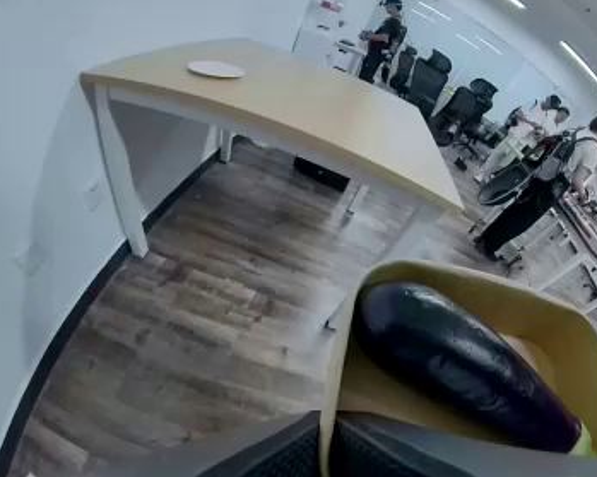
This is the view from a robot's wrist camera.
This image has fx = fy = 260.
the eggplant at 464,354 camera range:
9.1 cm
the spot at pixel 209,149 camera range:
145.2 cm
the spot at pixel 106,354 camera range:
73.1 cm
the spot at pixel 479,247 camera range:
190.5 cm
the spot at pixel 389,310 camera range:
10.3 cm
